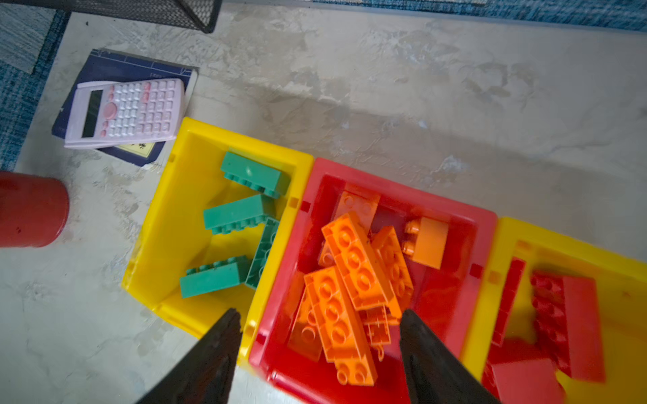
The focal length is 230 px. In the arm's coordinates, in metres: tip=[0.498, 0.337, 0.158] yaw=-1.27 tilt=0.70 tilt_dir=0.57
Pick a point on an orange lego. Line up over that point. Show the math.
Orange lego: at (360, 268)
Where the gripper would land: (340, 292)
Error right in the image ≈ 0.017 m
Error up in the image ≈ 0.017 m
Image right, in the arm's axes = (cos(yaw), sin(yaw)) = (cos(-1.27), sin(-1.27)) = (0.296, -0.955)
Image up, in the arm's axes = (-sin(yaw), cos(yaw)) = (0.955, 0.296)
Move = error right * image right + error up * image up = 0.017 * (0.296, -0.955) + 0.017 * (0.955, 0.296) = (0.021, -0.011) m
Target = tip + move = (0.498, 0.337) + (0.021, -0.011) = (0.519, 0.326) m
Distance to move = sqrt(0.021^2 + (-0.011)^2) = 0.024 m
Lined up to begin with (within 0.02 m)? 0.024 >= 0.02, so no
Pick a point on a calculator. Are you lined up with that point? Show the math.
Calculator: at (118, 112)
Where the gripper would land: (340, 292)
Error right in the image ≈ -0.269 m
Error up in the image ≈ 0.183 m
Image right, in the arm's axes = (cos(yaw), sin(yaw)) = (cos(-1.27), sin(-1.27)) = (0.296, -0.955)
Image up, in the arm's axes = (-sin(yaw), cos(yaw)) = (0.955, 0.296)
Move = error right * image right + error up * image up = -0.269 * (0.296, -0.955) + 0.183 * (0.955, 0.296) = (0.095, 0.311) m
Target = tip + move = (0.498, 0.337) + (0.095, 0.311) = (0.593, 0.648) m
Distance to move = sqrt(0.095^2 + 0.311^2) = 0.325 m
Lined up (within 0.02 m)? 0.325 >= 0.02, so no
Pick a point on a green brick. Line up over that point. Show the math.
Green brick: at (266, 180)
Where the gripper would land: (340, 292)
Error right in the image ≈ -0.070 m
Error up in the image ≈ 0.091 m
Image right, in the arm's axes = (cos(yaw), sin(yaw)) = (cos(-1.27), sin(-1.27)) = (0.296, -0.955)
Image up, in the arm's axes = (-sin(yaw), cos(yaw)) = (0.955, 0.296)
Move = error right * image right + error up * image up = -0.070 * (0.296, -0.955) + 0.091 * (0.955, 0.296) = (0.066, 0.094) m
Target = tip + move = (0.498, 0.337) + (0.066, 0.094) = (0.564, 0.431) m
Distance to move = sqrt(0.066^2 + 0.094^2) = 0.115 m
Lined up to begin with (within 0.02 m)? 0.115 >= 0.02, so no
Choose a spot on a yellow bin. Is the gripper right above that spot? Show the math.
Yellow bin: at (176, 246)
Where the gripper would land: (340, 292)
Error right in the image ≈ -0.153 m
Error up in the image ≈ 0.033 m
Image right, in the arm's axes = (cos(yaw), sin(yaw)) = (cos(-1.27), sin(-1.27)) = (0.296, -0.955)
Image up, in the arm's axes = (-sin(yaw), cos(yaw)) = (0.955, 0.296)
Move = error right * image right + error up * image up = -0.153 * (0.296, -0.955) + 0.033 * (0.955, 0.296) = (-0.014, 0.156) m
Target = tip + move = (0.498, 0.337) + (-0.014, 0.156) = (0.484, 0.493) m
Distance to move = sqrt((-0.014)^2 + 0.156^2) = 0.157 m
Lined up (within 0.02 m)? 0.157 >= 0.02, so no
